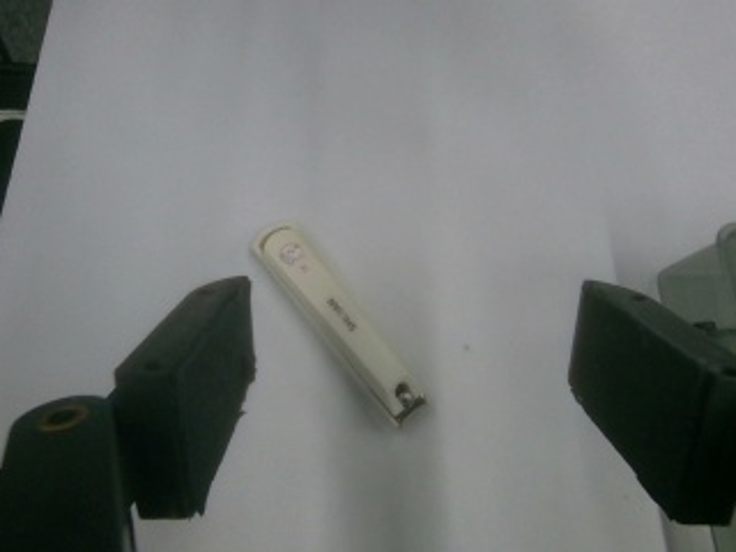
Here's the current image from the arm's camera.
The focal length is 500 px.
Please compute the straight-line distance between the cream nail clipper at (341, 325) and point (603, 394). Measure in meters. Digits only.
0.075
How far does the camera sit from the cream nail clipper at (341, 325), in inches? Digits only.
5.7
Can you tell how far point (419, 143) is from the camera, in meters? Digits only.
0.176
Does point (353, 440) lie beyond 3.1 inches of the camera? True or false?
True.
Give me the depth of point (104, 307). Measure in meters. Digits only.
0.146
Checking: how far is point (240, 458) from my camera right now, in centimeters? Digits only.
13.8
